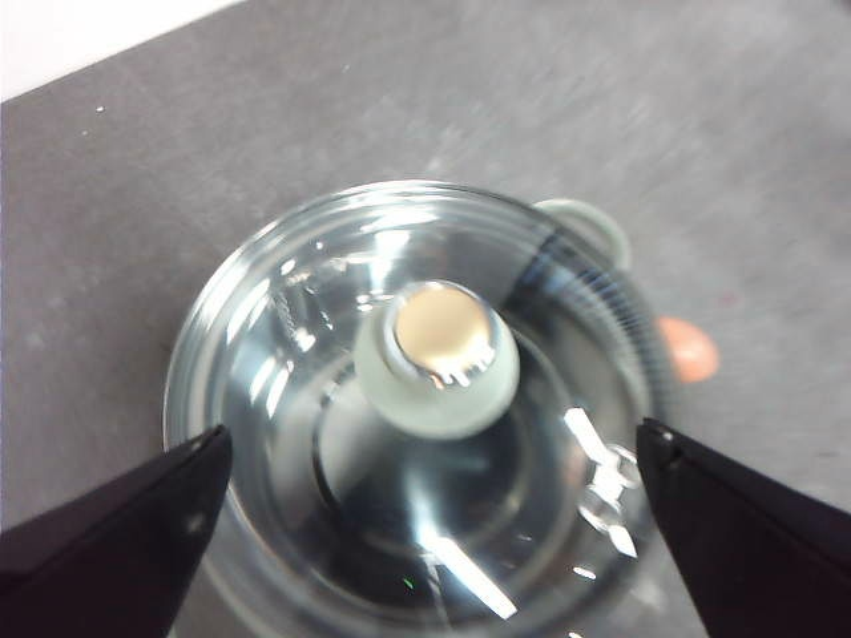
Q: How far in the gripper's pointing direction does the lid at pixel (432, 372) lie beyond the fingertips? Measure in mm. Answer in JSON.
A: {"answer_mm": 97}
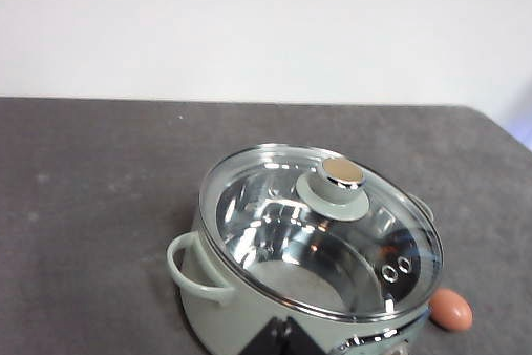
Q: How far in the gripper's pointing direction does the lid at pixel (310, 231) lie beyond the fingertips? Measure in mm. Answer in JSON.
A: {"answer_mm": 402}
